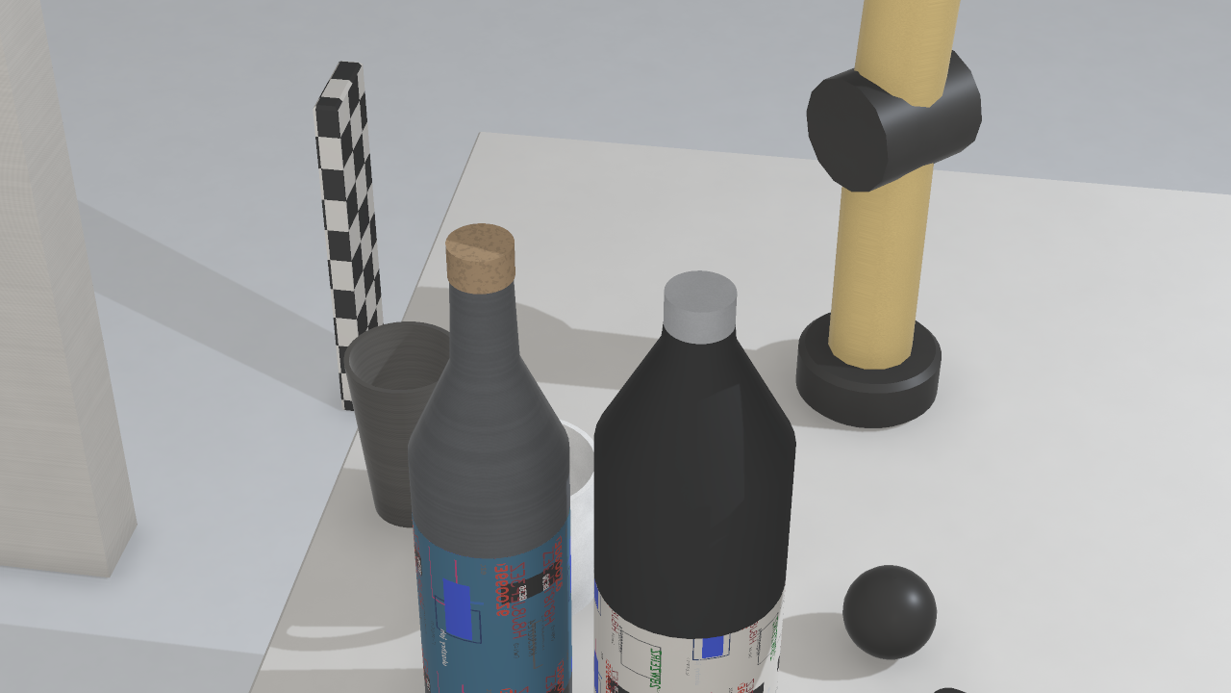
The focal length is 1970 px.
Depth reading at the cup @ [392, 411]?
around 109.5 cm
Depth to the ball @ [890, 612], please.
around 104.3 cm
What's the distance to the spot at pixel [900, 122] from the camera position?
around 110.7 cm
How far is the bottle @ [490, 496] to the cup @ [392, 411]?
around 21.2 cm
